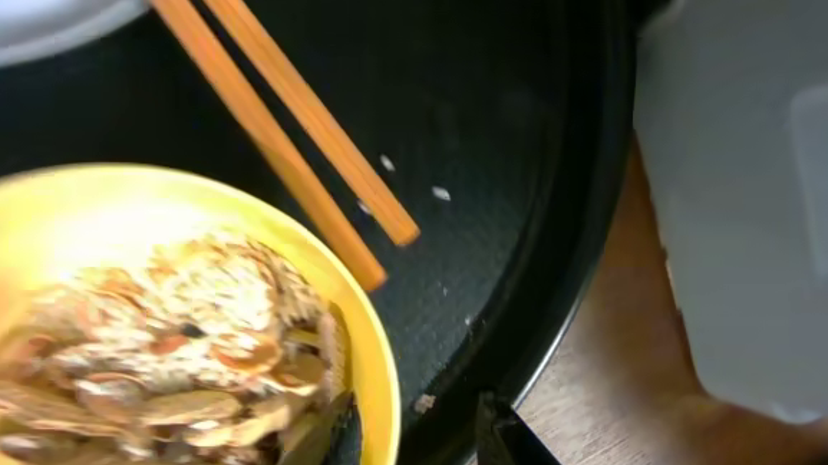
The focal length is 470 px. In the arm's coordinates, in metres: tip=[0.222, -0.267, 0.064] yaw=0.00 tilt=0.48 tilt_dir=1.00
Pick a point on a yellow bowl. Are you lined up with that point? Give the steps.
Yellow bowl: at (56, 220)
Going straight down, the gripper lands at: (391, 375)
Gap right in the picture ~ -0.079 m
Gap up in the picture ~ 0.040 m
Picture right, in the arm's axes = (cos(yaw), sin(yaw)) = (cos(0.00), sin(0.00)) = (1.000, 0.000)
Picture up, in the arm's axes = (-sin(yaw), cos(yaw)) = (0.000, 1.000)
Move = gap right * picture right + gap up * picture up = -0.079 * (1.000, 0.000) + 0.040 * (0.000, 1.000) = (-0.079, 0.040) m
Target = tip + move = (0.222, -0.267) + (-0.079, 0.040) = (0.143, -0.227) m
Distance to move = sqrt((-0.079)**2 + 0.040**2) = 0.089 m
Lined up (within 0.02 m)? 0.089 >= 0.02, so no
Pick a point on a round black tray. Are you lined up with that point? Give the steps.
Round black tray: at (471, 82)
Going straight down, the gripper lands at: (391, 375)
Gap right in the picture ~ 0.038 m
Gap up in the picture ~ 0.091 m
Picture right, in the arm's axes = (cos(yaw), sin(yaw)) = (cos(0.00), sin(0.00)) = (1.000, 0.000)
Picture up, in the arm's axes = (-sin(yaw), cos(yaw)) = (0.000, 1.000)
Move = gap right * picture right + gap up * picture up = 0.038 * (1.000, 0.000) + 0.091 * (0.000, 1.000) = (0.038, 0.091) m
Target = tip + move = (0.222, -0.267) + (0.038, 0.091) = (0.260, -0.176) m
Distance to move = sqrt(0.038**2 + 0.091**2) = 0.099 m
Lined up (within 0.02 m)? 0.099 >= 0.02, so no
